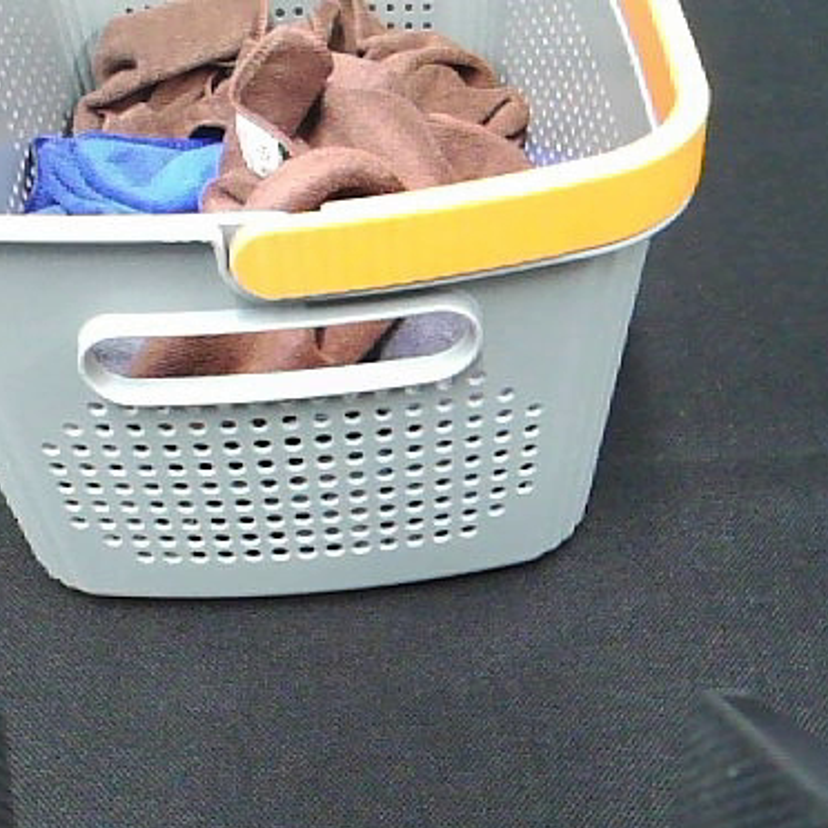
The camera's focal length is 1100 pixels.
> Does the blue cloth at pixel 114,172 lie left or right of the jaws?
For the blue cloth at pixel 114,172, it's left.
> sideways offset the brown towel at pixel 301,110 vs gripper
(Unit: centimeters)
My estimate is 1.1 centimeters left.
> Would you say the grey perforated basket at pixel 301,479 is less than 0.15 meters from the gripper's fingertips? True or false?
false
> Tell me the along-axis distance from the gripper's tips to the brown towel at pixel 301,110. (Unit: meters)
It's 0.405 meters.
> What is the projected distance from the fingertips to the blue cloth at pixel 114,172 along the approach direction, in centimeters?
The blue cloth at pixel 114,172 is 42.4 centimeters ahead.
